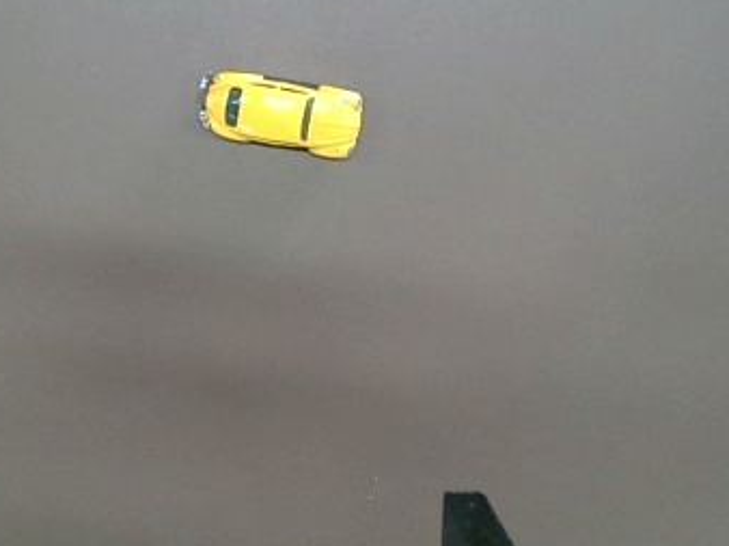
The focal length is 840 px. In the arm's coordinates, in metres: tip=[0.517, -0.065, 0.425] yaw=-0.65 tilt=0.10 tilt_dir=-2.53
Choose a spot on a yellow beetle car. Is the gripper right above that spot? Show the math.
Yellow beetle car: at (242, 106)
Where the gripper would land: (256, 169)
Gap right in the image ≈ -0.008 m
Gap up in the image ≈ 0.047 m
Image right, in the arm's axes = (cos(yaw), sin(yaw)) = (cos(-0.65), sin(-0.65)) = (0.796, -0.605)
Image up, in the arm's axes = (-sin(yaw), cos(yaw)) = (0.605, 0.796)
Move = gap right × image right + gap up × image up = -0.008 × (0.796, -0.605) + 0.047 × (0.605, 0.796) = (0.022, 0.042) m
Goal = tip + move = (0.517, -0.065) + (0.022, 0.042) = (0.539, -0.023) m
Distance to move = √(0.022² + 0.042²) = 0.047 m
Lined up (within 0.02 m)? 0.047 ≥ 0.02, so no
